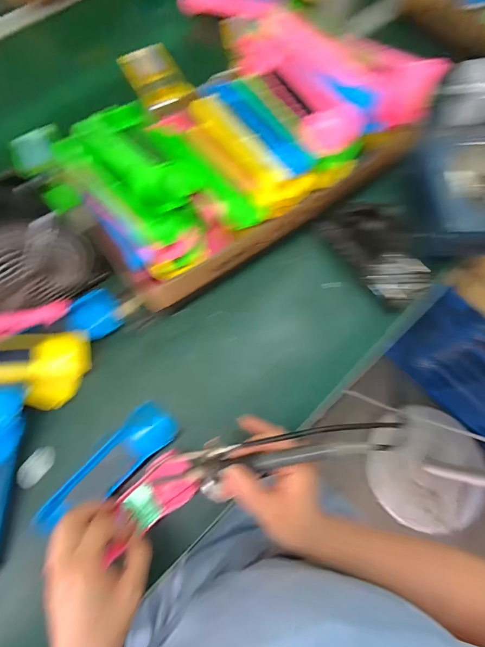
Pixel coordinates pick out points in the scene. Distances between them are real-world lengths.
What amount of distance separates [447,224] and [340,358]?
217 mm

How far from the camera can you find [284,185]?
354 mm

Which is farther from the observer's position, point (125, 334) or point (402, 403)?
point (402, 403)

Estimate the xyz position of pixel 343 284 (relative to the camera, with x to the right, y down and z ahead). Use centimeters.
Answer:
(14.1, -5.5, 43.9)

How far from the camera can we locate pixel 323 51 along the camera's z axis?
35.0 cm

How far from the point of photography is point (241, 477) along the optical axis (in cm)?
26.7

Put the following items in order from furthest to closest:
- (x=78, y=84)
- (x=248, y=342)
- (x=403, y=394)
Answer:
(x=403, y=394) → (x=78, y=84) → (x=248, y=342)

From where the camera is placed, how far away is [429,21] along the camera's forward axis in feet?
1.816

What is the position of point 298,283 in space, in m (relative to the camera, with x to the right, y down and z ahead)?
(0.080, -0.057, 0.446)

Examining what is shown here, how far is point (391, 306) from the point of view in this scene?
42.1cm

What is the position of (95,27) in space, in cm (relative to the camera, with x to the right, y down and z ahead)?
(-30.1, -60.6, 64.4)

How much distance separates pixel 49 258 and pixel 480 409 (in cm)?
113.5

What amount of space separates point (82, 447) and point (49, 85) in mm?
737

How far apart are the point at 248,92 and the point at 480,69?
0.897 feet

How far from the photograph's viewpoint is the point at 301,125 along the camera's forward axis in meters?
0.359

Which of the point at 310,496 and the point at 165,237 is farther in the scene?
the point at 165,237

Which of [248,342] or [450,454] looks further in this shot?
[450,454]

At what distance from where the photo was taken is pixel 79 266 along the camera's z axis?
1.235 ft

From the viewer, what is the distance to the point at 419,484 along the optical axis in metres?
0.966

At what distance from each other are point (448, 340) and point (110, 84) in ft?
3.530

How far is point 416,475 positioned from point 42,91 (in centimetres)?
139.2

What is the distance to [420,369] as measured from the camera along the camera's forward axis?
1025 millimetres

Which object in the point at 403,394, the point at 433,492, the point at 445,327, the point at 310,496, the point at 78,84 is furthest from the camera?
the point at 403,394
